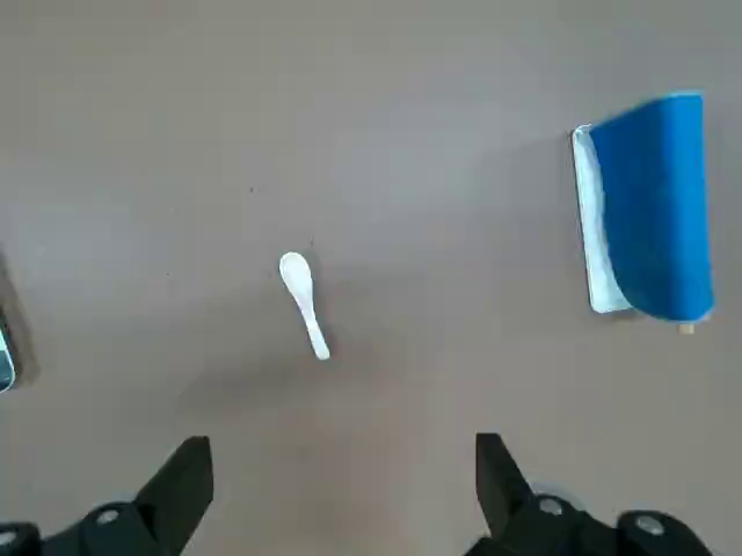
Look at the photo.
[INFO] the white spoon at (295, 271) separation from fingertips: 0.419 m
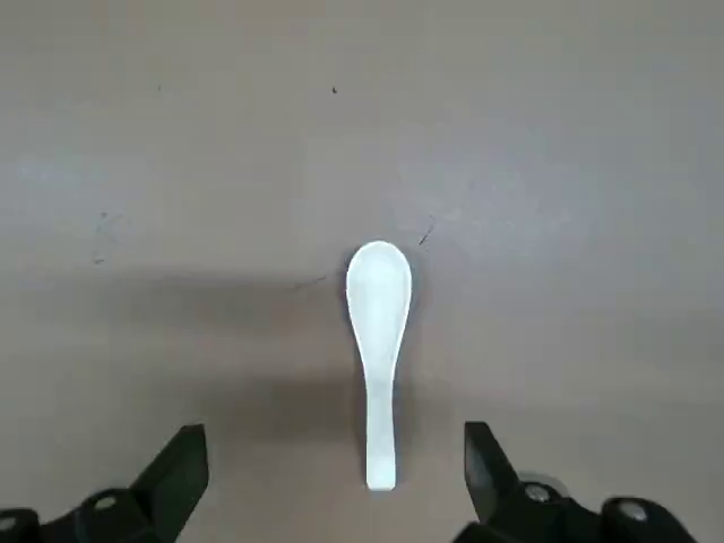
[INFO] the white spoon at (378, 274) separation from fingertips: 0.097 m
